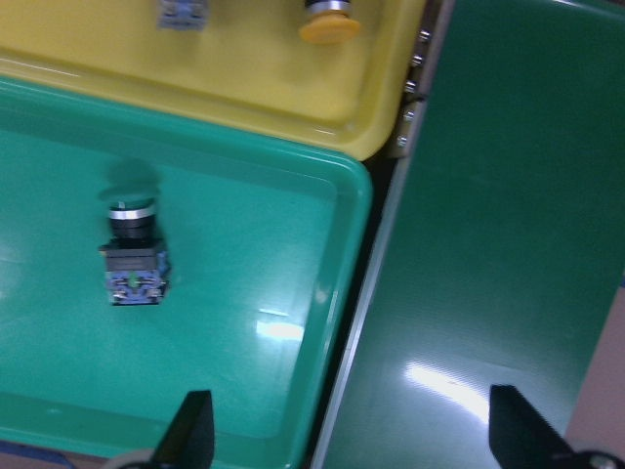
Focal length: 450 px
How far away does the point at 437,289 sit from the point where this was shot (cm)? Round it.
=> 28
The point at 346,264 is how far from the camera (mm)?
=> 309
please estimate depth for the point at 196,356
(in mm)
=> 342
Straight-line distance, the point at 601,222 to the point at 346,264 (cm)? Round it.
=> 16
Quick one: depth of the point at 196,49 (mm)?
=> 306
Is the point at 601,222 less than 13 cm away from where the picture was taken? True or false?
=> false
